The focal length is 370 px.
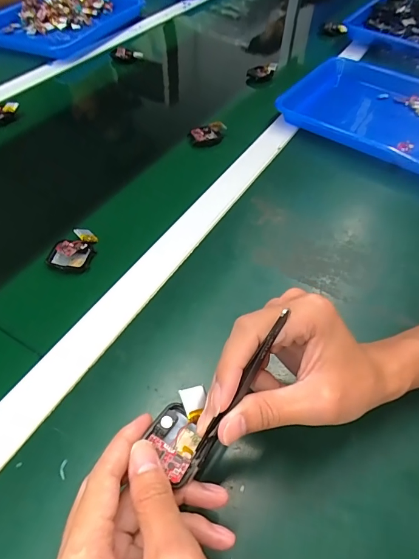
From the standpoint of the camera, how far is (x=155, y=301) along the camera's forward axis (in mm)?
363

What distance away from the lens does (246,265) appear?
15.54 inches

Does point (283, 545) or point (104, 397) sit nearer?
point (283, 545)

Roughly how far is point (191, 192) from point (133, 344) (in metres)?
0.336

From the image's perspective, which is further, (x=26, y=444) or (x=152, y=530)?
(x=26, y=444)

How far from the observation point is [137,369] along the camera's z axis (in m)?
0.317

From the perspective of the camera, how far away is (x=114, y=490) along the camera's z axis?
0.626 feet

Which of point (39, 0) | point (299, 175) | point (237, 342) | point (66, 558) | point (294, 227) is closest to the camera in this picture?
point (66, 558)

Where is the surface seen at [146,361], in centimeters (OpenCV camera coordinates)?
(-5.6, 7.2, 32.2)

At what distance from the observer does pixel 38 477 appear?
0.266 metres

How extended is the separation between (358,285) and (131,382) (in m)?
0.248

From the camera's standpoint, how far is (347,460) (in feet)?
0.922

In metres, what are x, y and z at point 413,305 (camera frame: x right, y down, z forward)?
(0.204, 0.026, 0.368)

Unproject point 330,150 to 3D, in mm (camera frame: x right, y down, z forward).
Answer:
(179, -190, 546)

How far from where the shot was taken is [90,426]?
0.288m

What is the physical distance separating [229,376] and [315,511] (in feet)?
0.448

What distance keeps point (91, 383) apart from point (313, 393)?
0.609 ft

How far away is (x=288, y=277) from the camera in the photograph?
0.389 metres

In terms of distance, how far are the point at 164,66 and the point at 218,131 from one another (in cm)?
182.5

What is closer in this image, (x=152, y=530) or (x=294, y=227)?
(x=152, y=530)

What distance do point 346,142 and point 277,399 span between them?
0.443 metres

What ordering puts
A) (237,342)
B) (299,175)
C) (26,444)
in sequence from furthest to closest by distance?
(299,175) > (26,444) > (237,342)

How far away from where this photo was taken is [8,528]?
0.812 ft
